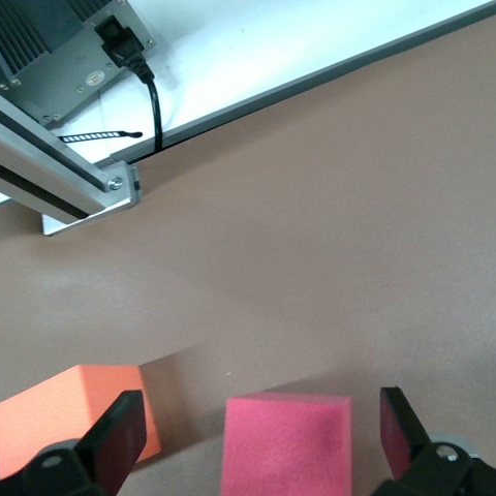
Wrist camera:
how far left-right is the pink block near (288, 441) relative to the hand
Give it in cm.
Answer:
right: 1.1
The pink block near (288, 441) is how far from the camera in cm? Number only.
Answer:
19.3
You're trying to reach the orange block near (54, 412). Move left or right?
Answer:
left
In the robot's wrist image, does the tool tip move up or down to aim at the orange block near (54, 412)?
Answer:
down
